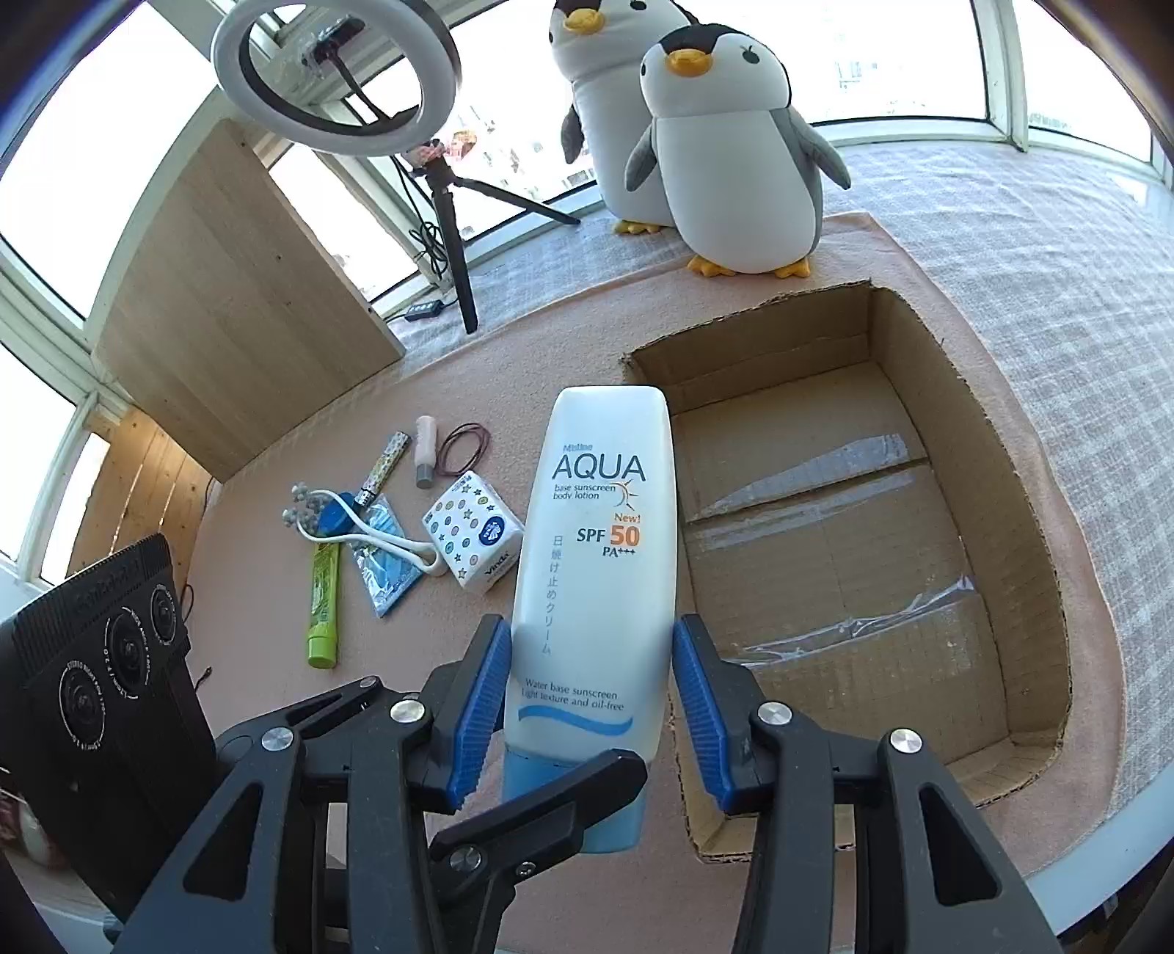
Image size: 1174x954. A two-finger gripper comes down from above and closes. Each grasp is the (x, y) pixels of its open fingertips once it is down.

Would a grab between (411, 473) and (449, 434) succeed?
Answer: Yes

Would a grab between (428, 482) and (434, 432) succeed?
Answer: No

